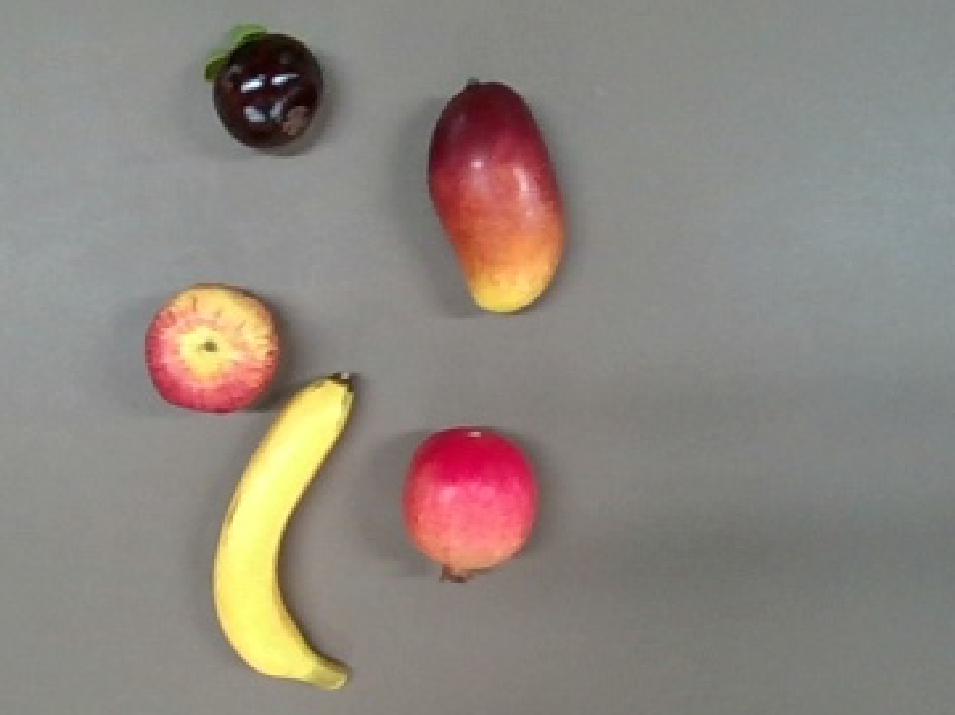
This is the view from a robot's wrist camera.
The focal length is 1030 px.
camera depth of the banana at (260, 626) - 60.8 centimeters
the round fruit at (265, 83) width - 5.8 centimeters
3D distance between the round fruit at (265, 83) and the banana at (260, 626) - 30.5 centimeters
